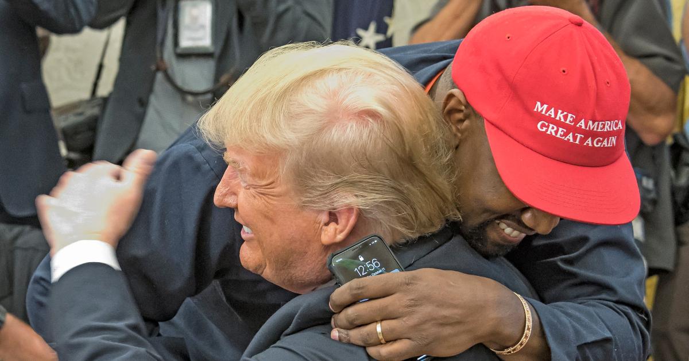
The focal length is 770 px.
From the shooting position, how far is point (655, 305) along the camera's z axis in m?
3.15

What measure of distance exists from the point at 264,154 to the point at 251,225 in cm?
15

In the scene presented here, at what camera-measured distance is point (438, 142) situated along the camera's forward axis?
4.85ft

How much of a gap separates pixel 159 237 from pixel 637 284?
1088 millimetres

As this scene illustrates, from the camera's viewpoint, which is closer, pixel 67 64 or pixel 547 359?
pixel 547 359

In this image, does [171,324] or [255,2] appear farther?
[255,2]

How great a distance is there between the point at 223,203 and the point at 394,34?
1.91 metres

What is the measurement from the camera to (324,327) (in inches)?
53.6

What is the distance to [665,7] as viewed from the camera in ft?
9.77

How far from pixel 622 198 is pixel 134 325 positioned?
98cm

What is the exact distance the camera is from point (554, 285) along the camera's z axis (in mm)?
1817

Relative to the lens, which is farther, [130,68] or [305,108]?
[130,68]

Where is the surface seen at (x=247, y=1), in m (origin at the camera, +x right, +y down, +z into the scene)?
(-0.38, -0.70, 3.01)

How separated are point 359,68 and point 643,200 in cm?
197

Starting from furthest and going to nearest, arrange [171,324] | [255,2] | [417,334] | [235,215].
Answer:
[255,2], [171,324], [235,215], [417,334]

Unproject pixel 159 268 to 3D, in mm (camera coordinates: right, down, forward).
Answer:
(-392, 187, 1634)

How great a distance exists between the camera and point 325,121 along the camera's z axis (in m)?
1.38

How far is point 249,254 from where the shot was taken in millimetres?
1526

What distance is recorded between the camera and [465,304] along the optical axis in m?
1.36

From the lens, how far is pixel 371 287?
1307mm

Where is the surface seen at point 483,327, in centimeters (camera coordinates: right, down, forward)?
(25, 26, 138)

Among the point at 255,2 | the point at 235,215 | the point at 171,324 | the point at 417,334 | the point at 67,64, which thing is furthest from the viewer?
the point at 67,64

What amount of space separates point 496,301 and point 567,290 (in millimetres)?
456
